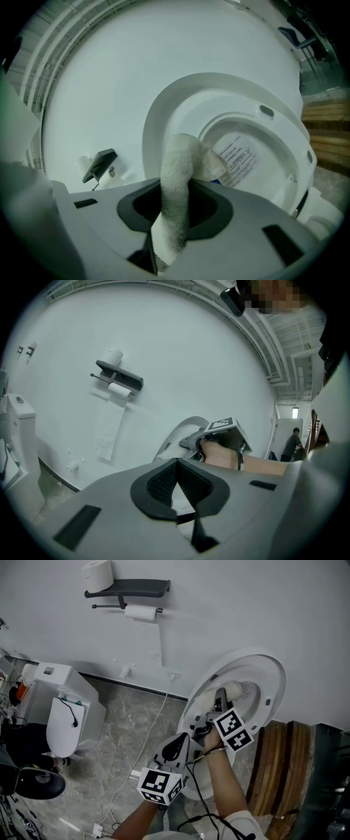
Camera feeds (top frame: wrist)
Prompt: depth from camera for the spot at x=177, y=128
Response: approx. 7.5 inches

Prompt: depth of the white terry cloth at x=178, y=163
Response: approx. 3.5 inches

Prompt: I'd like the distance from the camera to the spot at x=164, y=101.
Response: approx. 7.2 inches

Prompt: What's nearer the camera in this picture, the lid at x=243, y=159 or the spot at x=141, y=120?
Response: the lid at x=243, y=159

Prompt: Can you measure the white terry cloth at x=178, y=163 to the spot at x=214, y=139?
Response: approx. 5.0 inches

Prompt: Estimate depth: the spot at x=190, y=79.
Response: approx. 6.9 inches

